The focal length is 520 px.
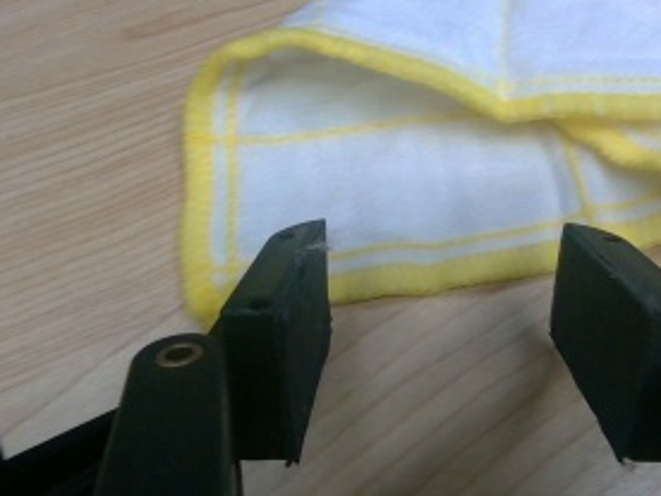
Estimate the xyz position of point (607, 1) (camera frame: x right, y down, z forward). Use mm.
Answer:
(70, -62, 123)

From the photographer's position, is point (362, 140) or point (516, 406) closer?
point (516, 406)

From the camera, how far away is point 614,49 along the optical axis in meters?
0.12

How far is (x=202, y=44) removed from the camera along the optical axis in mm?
160

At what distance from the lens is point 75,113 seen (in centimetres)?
15.0

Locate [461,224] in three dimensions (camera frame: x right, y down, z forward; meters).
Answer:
(0.031, -0.006, 0.120)

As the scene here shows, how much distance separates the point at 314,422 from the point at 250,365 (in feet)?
0.12

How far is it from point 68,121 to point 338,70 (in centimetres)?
7.4

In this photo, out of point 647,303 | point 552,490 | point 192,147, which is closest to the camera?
point 647,303

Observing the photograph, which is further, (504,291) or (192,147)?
(192,147)

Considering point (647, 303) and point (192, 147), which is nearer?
point (647, 303)

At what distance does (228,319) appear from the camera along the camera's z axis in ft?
0.23

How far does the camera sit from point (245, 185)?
0.425 ft

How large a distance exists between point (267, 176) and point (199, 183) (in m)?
0.02

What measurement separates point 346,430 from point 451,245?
0.153ft

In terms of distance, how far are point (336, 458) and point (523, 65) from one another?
0.10m

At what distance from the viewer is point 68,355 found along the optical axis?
0.12 m

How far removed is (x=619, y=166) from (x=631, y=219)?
1.4 centimetres

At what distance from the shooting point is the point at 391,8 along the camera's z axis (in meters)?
0.13

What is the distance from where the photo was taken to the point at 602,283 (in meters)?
0.07

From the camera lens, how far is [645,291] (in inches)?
2.57

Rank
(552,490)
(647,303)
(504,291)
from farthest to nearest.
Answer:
(504,291), (552,490), (647,303)

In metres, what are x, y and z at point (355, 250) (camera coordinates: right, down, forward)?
(0.006, 0.001, 0.120)
